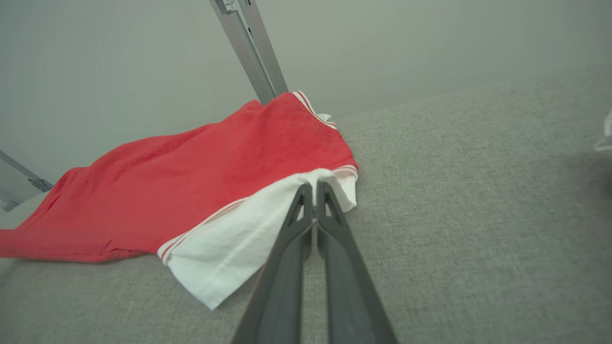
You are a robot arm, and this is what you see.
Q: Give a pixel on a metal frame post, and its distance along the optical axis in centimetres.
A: column 248, row 48, 48.0 centimeters
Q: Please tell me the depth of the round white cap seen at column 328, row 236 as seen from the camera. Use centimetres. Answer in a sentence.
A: I can't spot any round white cap.
